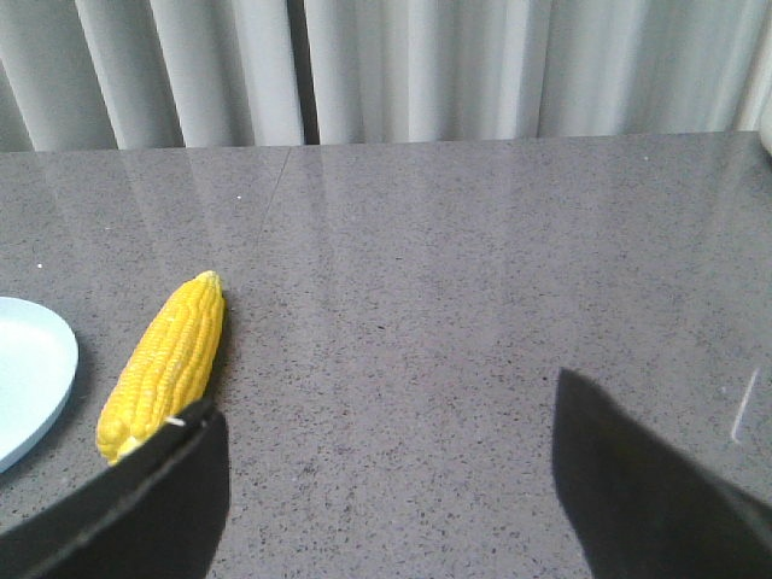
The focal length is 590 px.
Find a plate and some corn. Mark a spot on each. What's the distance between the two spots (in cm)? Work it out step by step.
Plate: at (39, 346), depth ≈ 44.0 cm
Corn: at (164, 376), depth ≈ 35.5 cm
Gap across the image ≈ 12.3 cm
Depth gap = 44.0 - 35.5 = 8.5 cm
Straight-line distance = √(gap across the image² + depth gap²) = √(12.3² + 8.5²) = 15.0 cm
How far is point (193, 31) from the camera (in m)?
0.69
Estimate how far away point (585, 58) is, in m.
0.70
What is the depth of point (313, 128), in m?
0.76
